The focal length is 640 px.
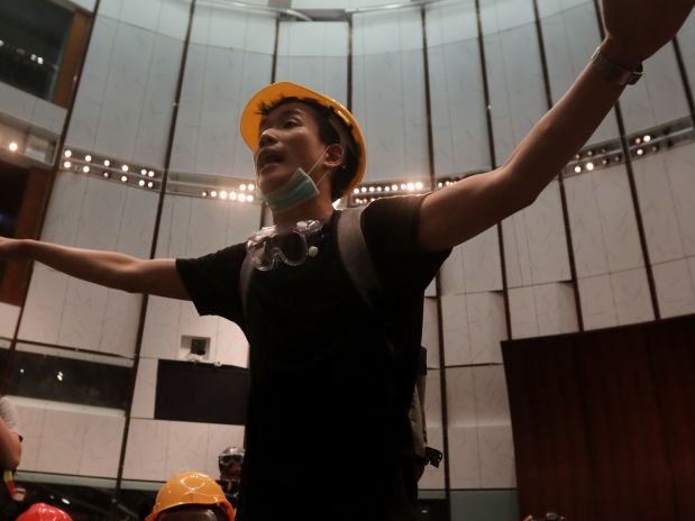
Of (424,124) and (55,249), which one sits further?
(424,124)

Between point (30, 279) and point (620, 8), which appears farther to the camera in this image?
point (30, 279)

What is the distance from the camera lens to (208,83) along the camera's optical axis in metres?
13.0

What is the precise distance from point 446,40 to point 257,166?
13.1 m

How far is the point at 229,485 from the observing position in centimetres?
411

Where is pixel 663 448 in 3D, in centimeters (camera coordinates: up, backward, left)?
(-275, -946, -453)

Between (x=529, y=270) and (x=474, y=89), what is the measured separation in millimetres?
3839

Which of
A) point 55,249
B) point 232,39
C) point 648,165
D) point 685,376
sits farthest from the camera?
point 232,39

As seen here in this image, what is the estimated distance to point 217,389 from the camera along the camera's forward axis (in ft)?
31.5

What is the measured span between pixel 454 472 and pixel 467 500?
50cm

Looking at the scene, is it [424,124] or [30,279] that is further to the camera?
[424,124]

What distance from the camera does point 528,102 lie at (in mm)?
12494

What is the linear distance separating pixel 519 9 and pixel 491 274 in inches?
211

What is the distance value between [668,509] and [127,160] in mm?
10501

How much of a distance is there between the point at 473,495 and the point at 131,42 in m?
10.6

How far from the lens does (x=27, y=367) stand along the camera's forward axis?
9.93 m

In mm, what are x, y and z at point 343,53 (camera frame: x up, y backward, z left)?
(4263, -13837, 144)

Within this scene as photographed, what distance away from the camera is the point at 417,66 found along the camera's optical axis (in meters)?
13.5

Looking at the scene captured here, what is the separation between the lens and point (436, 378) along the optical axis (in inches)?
456

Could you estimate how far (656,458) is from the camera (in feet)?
31.0

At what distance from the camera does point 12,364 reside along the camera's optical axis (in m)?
9.83

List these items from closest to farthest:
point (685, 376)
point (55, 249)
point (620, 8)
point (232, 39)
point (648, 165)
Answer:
point (620, 8), point (55, 249), point (685, 376), point (648, 165), point (232, 39)

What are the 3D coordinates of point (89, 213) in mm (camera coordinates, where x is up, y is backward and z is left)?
(805, -11302, 4628)
